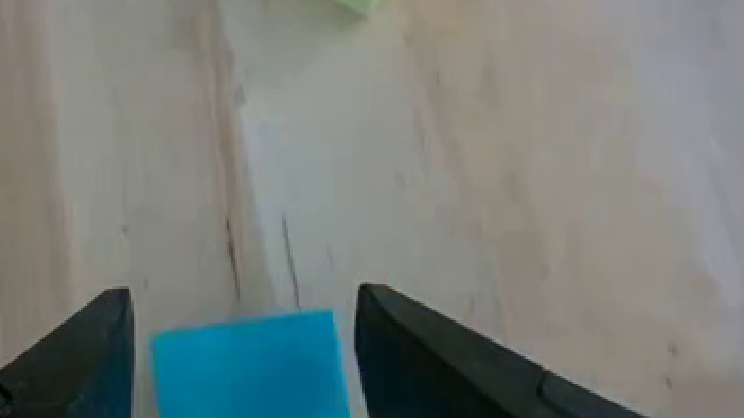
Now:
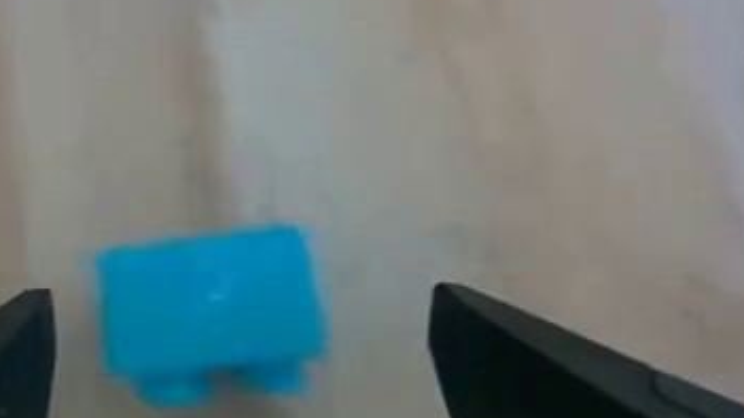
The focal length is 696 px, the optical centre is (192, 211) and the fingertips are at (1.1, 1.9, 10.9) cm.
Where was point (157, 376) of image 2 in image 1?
out of view
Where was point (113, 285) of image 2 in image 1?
[162, 364]
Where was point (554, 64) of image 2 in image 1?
[546, 152]
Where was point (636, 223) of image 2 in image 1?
[620, 296]
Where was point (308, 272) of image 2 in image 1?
[338, 355]
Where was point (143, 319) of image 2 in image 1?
[191, 394]
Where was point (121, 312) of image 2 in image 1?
[171, 389]
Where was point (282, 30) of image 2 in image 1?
[303, 119]
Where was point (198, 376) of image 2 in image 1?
out of view
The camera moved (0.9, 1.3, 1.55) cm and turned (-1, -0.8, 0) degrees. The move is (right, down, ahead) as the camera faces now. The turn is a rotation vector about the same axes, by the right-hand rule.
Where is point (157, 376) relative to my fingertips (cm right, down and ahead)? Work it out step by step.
In image 1: out of view, so can't triangulate
Estimated depth ≈ 10.3 cm
Right of the camera = (x − centre x) × depth ÷ focal length = (157 − 192) × 10.3 ÷ 696 = -0.5 cm
Down from the camera = (y − centre y) × depth ÷ focal length = (376 − 211) × 10.3 ÷ 696 = 2.4 cm
Offset = (right, down, depth) − fingertips = (-0.5, 2.4, 10.3) − (1.1, 1.9, 10.9) = (-1.6, 0.5, -0.6) cm
Between the fingers? yes
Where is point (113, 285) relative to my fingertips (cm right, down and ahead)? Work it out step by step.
In image 1: (162, 364)
Lens distortion: small
Without the rotation = (162, 364) rotated by (1, 0.8, 0) degrees = (172, 351)
Disparity in y = 351 − 285 = 66 px
Pixels from centre = 351 − 211 = 140 px
Depth = (focal length × move down − pixels from centre × move ahead) ÷ disparity = (696 × 1.3 − 140 × 1.55) ÷ 66 = (904.8 − 217) ÷ 66 = 687.8 ÷ 66 = 10.4 cm
Right of the camera = (x − centre x) × depth ÷ focal length = (113 − 192) × 10.4 ÷ 696 = -1.2 cm
Down from the camera = (y − centre y) × depth ÷ focal length = (285 − 211) × 10.4 ÷ 696 = 1.1 cm
Offset = (right, down, depth) − fingertips = (-1.2, 1.1, 10.4) − (1.1, 1.9, 10.9) = (-2.3, -0.8, -0.5) cm
Between the fingers? maybe
